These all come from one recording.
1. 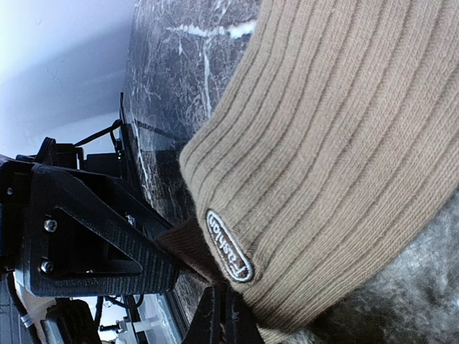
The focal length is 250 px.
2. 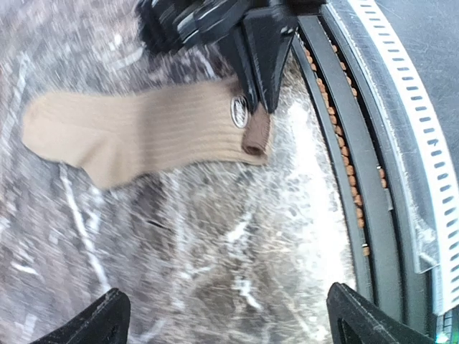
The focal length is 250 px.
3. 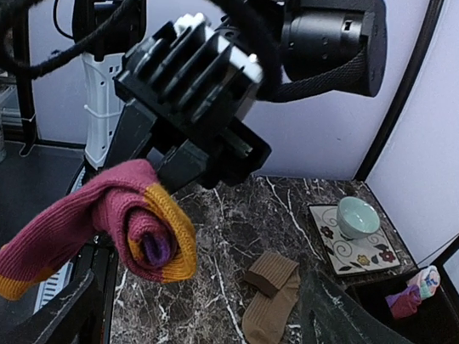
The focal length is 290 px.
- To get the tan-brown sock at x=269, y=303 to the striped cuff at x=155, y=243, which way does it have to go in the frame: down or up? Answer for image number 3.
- up
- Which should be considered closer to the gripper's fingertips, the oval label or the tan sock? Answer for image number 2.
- the oval label
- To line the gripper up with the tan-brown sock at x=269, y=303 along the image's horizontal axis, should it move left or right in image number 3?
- right
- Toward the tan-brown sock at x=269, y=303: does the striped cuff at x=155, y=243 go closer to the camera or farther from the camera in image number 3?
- farther
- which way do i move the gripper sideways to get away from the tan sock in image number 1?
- left
